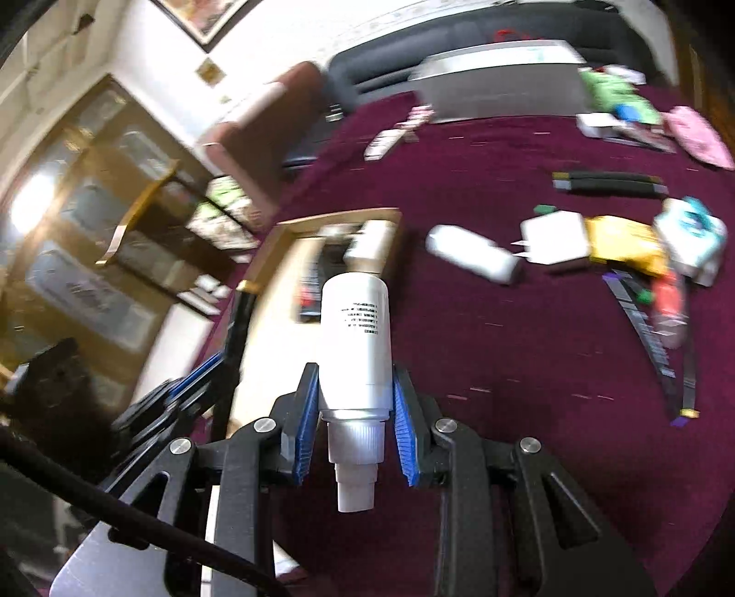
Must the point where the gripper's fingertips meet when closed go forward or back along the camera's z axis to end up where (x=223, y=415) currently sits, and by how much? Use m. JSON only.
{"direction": "forward", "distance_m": 0.038}

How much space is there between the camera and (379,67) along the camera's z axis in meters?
1.097

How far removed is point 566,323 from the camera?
0.185m

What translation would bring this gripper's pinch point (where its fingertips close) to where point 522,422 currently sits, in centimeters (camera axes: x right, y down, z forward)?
(12.6, 5.4, 4.2)

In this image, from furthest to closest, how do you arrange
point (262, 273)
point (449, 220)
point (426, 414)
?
point (262, 273)
point (449, 220)
point (426, 414)

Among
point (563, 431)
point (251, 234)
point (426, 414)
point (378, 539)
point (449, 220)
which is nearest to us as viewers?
point (426, 414)

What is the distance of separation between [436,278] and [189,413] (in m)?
0.244

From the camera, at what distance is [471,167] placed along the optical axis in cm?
32.6

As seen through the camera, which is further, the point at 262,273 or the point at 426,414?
the point at 262,273

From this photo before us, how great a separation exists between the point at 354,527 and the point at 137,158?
348.5 cm

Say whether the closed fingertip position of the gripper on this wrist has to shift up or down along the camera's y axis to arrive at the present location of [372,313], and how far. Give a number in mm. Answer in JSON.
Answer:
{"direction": "up", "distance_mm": 32}

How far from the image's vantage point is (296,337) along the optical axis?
1.090 ft

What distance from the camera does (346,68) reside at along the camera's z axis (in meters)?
1.183

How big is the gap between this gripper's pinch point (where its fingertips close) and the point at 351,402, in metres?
0.034

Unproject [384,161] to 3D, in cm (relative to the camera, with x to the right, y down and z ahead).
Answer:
(5.3, -23.6, 43.6)

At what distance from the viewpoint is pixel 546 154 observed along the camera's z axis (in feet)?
0.883

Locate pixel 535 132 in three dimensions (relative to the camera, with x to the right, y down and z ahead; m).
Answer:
(0.266, -0.246, 0.292)

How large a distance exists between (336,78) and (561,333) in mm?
1697

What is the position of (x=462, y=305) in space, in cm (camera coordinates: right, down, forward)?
(10.1, 0.3, 24.7)

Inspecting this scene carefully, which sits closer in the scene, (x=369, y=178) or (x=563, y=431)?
(x=563, y=431)

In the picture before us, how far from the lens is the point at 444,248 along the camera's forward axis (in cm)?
25.3

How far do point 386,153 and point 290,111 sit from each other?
1.269 meters

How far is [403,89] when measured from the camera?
111.7 cm

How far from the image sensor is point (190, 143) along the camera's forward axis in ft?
8.284

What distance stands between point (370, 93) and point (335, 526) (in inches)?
66.61

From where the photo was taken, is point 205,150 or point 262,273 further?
point 205,150

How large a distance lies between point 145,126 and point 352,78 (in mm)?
2550
